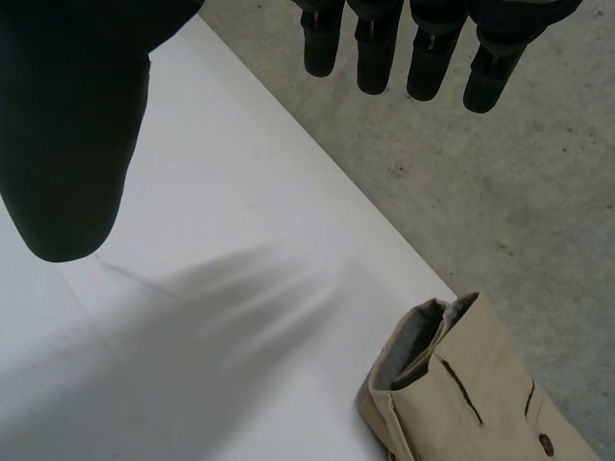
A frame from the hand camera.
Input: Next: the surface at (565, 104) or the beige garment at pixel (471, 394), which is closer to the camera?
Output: the beige garment at pixel (471, 394)
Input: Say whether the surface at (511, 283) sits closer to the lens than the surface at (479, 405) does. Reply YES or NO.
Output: NO
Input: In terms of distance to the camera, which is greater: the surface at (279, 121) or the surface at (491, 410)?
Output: the surface at (279, 121)
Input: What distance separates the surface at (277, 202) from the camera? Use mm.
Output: 418 mm
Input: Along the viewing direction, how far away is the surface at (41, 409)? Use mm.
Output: 151 mm
